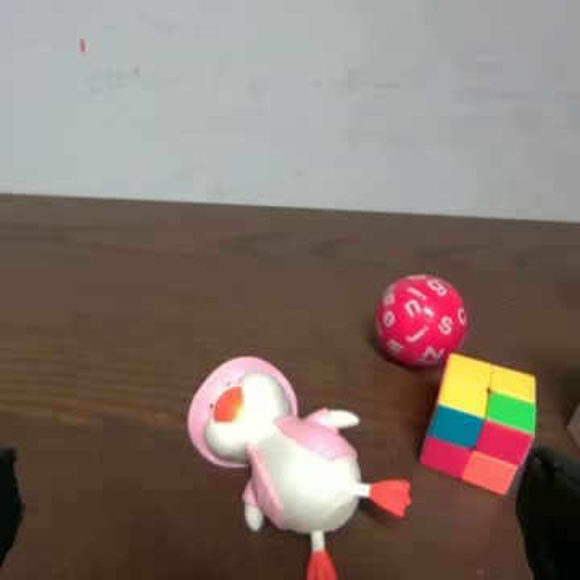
Q: If the photo is rotated 90 degrees clockwise, which ends up farther right: the colour cube @ <477, 442> or the red toy?
A: the red toy
Q: To reach the red toy from the image centre, should the gripper move away from or towards the image's right edge?
A: towards
Q: If the red toy were pushed sideways toward the image's middle, would it go left or right?
A: left
